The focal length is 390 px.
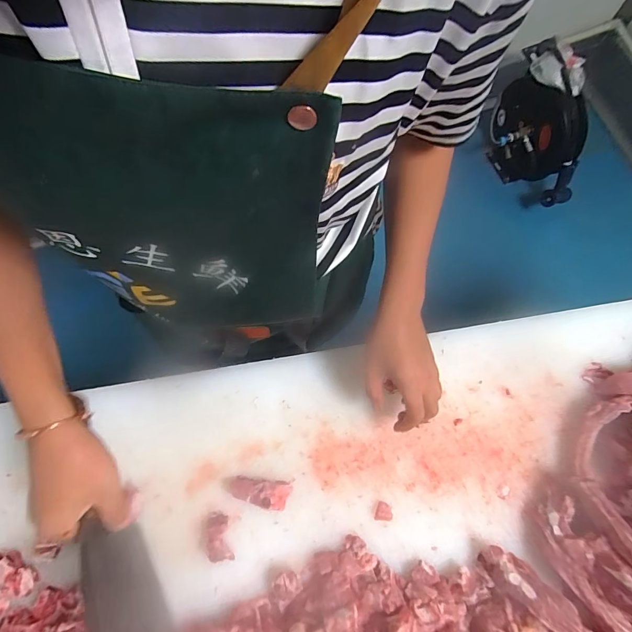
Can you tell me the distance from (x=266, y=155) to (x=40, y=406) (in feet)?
1.073

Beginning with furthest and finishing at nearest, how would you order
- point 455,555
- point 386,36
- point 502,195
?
point 502,195 > point 455,555 > point 386,36

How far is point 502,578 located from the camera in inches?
18.11

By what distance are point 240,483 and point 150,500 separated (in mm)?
122

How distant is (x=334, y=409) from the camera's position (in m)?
0.556

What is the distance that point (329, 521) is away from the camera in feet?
1.701

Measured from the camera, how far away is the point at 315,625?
45.0 cm

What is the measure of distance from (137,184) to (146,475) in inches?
17.41

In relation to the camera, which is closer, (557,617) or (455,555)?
(557,617)

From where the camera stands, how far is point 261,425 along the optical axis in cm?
55.6

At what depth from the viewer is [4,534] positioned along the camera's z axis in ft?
1.674

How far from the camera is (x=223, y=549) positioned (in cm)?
49.4

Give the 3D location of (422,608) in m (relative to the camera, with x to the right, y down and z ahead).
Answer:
(0.122, 0.336, 0.453)

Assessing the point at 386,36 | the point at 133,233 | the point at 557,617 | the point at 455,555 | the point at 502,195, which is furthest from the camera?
the point at 502,195

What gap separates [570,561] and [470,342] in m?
0.282

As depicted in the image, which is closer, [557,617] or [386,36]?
[386,36]

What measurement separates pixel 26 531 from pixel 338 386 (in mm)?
453

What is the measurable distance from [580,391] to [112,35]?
2.058ft

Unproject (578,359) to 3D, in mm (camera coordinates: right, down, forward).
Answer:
(377, 62, 565)

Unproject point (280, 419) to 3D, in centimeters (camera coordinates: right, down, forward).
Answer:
(-5.1, 14.7, 55.7)

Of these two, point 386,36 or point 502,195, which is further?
point 502,195

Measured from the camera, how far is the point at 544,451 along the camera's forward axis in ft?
1.725

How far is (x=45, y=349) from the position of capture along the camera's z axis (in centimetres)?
38.4
